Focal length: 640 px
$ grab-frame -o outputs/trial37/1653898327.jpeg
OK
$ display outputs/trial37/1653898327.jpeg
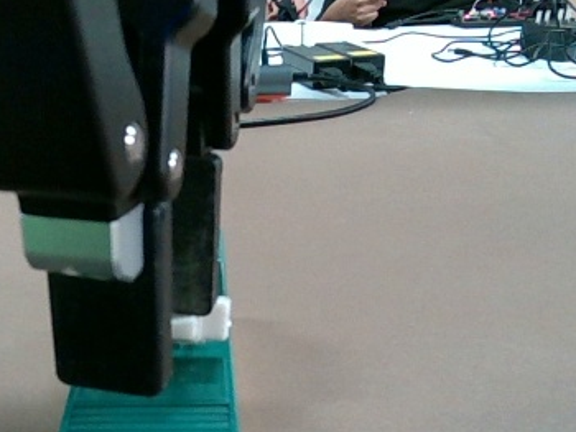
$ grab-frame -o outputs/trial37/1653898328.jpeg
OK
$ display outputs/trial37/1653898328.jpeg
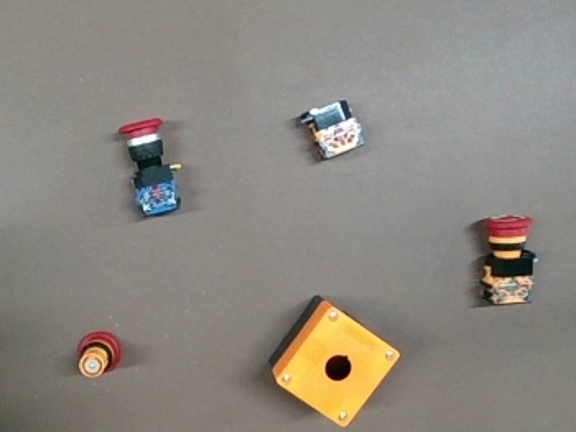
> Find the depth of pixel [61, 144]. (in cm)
53.7 centimeters
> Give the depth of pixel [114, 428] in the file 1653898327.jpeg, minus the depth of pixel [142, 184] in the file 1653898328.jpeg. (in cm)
-38.0 centimeters
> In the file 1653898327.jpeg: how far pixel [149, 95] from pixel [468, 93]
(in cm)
59.1 centimeters
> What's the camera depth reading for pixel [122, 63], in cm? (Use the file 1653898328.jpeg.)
54.2 centimeters
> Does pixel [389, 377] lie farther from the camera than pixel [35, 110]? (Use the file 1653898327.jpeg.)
Yep
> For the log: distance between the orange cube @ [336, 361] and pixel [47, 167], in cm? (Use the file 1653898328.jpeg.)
29.6 centimeters
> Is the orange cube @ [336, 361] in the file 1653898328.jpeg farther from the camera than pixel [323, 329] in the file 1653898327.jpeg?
Yep
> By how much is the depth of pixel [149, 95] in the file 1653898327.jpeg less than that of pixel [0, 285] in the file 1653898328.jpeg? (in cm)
42.3 centimeters
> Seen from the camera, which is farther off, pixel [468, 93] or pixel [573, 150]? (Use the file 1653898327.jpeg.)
Pixel [468, 93]
